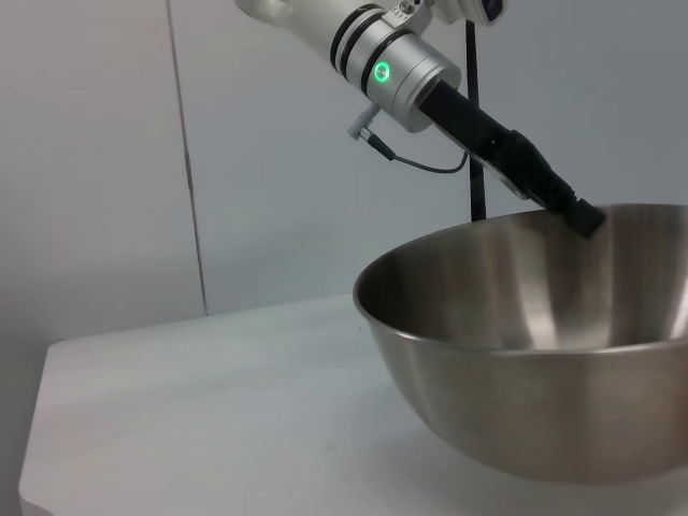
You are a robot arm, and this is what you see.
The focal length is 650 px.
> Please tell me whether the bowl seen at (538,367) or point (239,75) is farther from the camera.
point (239,75)
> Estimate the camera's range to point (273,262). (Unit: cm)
90.8 cm
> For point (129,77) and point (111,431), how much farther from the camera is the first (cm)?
24.9 cm
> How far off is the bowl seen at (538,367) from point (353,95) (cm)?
65.7 cm
